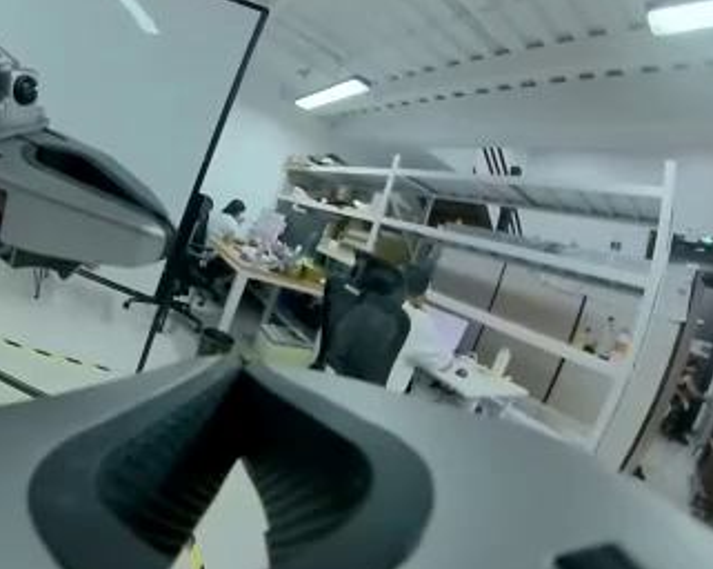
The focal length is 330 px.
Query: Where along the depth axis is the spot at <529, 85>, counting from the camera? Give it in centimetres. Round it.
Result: 259 cm.
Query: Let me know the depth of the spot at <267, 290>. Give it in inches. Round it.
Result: 155 in.
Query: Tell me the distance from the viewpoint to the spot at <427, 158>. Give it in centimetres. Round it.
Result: 405 cm.
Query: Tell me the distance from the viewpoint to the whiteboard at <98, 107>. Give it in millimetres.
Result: 593 mm.
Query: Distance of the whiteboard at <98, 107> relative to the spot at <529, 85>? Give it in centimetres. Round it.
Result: 321 cm.
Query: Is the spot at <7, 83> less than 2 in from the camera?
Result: No.
